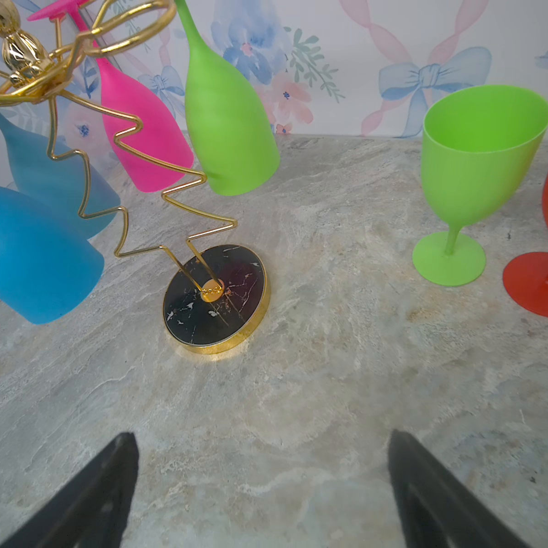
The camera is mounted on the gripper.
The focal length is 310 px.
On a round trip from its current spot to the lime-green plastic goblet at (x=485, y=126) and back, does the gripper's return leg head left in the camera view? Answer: Yes
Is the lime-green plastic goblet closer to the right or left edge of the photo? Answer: Right
